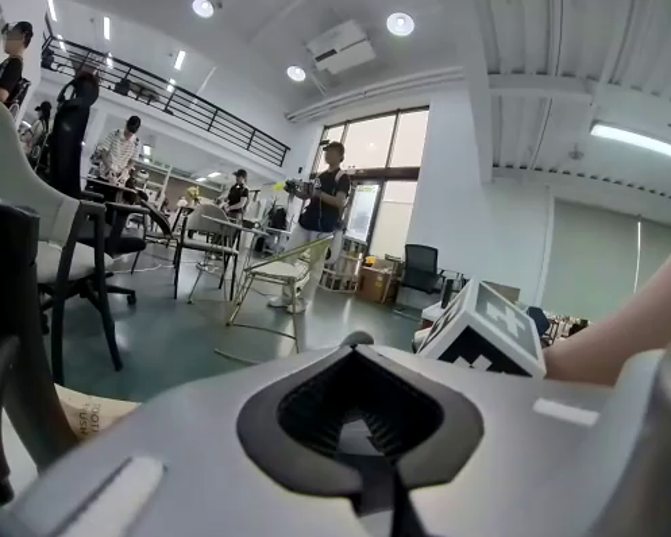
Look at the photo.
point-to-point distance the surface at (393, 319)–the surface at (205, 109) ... 6.40 metres
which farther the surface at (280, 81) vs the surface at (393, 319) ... the surface at (280, 81)
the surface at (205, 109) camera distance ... 3.89 metres
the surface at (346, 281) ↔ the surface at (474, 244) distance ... 2.17 metres
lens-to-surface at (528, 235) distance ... 2.30 metres
